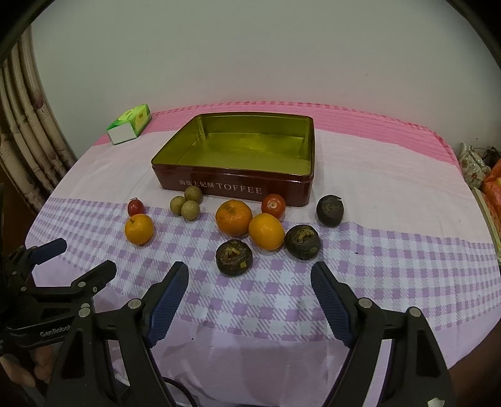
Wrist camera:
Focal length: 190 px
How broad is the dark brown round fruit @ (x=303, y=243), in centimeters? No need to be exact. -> 4
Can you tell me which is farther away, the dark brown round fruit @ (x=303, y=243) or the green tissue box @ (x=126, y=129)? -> green tissue box
